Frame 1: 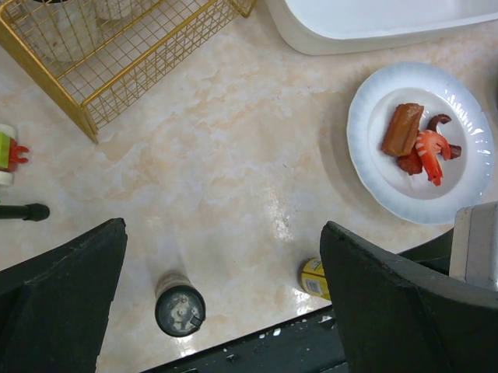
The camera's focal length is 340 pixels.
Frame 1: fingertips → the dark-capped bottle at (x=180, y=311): 149 mm
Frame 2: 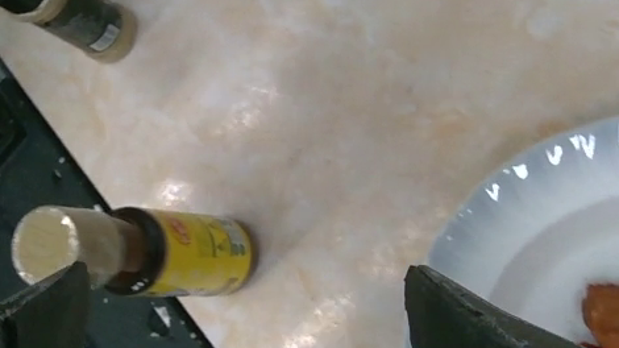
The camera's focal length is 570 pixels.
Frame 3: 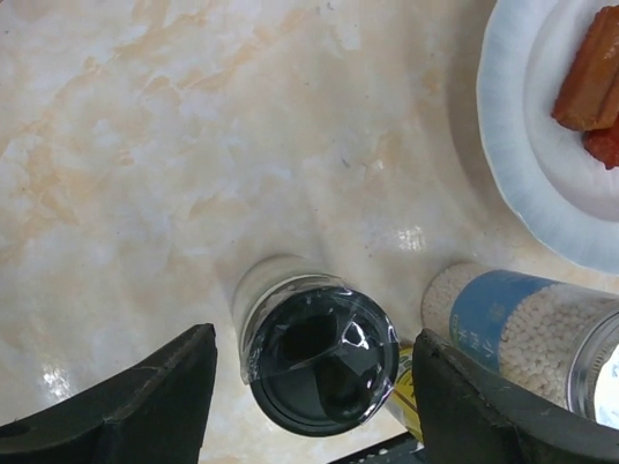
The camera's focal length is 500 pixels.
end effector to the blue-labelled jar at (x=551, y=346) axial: 26 mm
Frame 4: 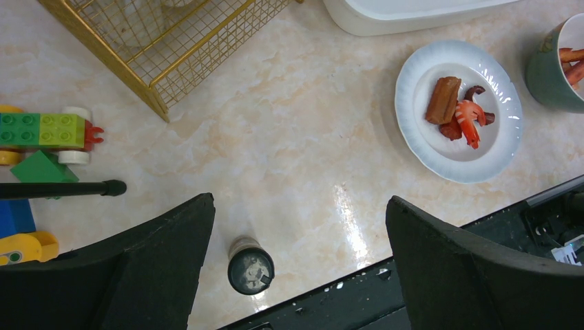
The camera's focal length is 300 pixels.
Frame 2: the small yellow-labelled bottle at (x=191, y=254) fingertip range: 102 mm
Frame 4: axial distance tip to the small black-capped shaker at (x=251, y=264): 20 mm
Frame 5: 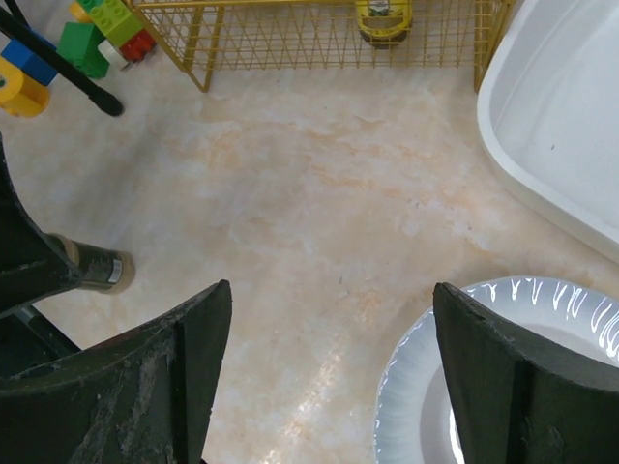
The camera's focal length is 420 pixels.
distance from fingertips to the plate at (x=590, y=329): 217 mm
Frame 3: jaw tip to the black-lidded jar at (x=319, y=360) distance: 43 mm
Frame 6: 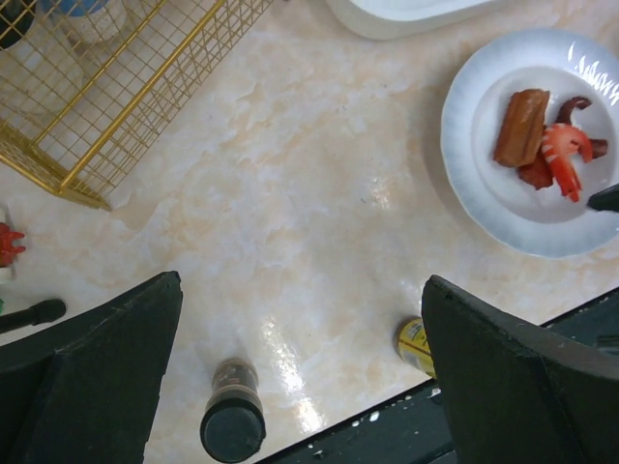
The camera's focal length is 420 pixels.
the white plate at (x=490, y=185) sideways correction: Right 182 mm
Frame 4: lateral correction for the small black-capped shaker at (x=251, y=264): Left 40 mm
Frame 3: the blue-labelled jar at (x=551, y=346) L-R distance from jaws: Right 97 mm
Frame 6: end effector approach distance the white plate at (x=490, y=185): 205 mm
